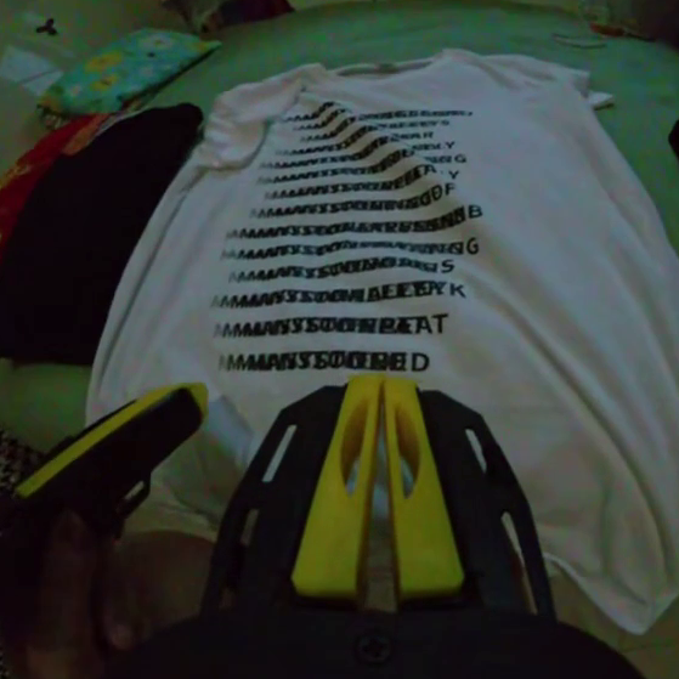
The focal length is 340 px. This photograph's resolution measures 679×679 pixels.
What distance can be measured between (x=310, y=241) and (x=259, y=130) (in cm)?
27.8

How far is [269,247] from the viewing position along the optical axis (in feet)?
1.165

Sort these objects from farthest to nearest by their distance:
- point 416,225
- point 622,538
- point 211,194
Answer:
point 211,194 → point 416,225 → point 622,538

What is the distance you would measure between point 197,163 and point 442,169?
362 mm

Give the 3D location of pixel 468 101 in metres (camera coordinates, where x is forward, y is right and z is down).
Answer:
(0.407, 0.168, -0.347)

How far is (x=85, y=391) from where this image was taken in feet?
1.216

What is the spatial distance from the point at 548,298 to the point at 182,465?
33.9cm

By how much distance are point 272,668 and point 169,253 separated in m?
0.445

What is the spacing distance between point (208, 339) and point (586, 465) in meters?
0.337

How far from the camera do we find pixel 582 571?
172mm

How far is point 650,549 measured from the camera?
0.485ft

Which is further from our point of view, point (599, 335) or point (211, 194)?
point (211, 194)

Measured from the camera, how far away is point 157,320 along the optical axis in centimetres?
35.7

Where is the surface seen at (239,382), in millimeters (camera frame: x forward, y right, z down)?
(294, -88, 35)

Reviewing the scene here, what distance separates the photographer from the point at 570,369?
0.204 meters

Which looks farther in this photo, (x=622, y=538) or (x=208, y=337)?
(x=208, y=337)

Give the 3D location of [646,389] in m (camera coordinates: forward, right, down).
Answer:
(0.180, 0.219, 0.028)

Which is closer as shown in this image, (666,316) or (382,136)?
(666,316)

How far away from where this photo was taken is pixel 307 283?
317 mm

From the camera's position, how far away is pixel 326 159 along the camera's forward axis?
403 mm

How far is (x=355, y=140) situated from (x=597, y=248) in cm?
30.4

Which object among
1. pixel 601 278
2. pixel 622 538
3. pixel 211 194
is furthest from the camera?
pixel 211 194

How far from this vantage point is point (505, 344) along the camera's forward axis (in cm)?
22.8
